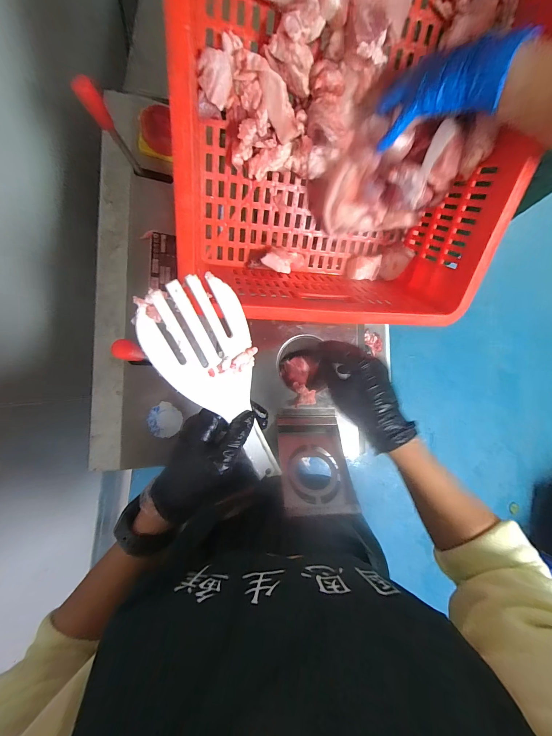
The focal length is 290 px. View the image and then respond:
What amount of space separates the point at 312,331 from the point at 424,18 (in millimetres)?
438

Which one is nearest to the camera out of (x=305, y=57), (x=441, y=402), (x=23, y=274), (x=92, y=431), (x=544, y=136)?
(x=544, y=136)

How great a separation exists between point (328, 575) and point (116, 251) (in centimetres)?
51.5

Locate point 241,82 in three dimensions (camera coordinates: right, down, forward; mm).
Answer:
(-44, -364, 368)

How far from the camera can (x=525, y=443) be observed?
55.93 inches

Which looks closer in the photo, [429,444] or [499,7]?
[499,7]

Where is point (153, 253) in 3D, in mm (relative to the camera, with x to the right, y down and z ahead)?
(-198, -186, 469)

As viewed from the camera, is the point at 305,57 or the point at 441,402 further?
the point at 441,402

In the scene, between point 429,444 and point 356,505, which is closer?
point 356,505

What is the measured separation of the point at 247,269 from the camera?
1.609 ft

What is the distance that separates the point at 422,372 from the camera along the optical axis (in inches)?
54.25

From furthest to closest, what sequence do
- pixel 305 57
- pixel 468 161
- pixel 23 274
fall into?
pixel 23 274 → pixel 468 161 → pixel 305 57

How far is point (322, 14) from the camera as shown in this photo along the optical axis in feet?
1.089

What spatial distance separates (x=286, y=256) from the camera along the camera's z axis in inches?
18.72

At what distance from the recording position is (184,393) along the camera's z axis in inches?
10.14

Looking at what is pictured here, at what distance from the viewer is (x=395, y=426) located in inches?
12.58

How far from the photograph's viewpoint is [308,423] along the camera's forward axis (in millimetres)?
533

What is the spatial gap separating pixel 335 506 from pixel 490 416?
1.366 metres

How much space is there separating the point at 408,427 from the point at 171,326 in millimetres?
264

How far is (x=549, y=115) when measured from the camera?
27.7 cm

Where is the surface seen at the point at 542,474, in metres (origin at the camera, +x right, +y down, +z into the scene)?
(1.311, 0.522, 1.424)

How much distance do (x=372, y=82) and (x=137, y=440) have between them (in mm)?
602

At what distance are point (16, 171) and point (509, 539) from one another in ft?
2.973
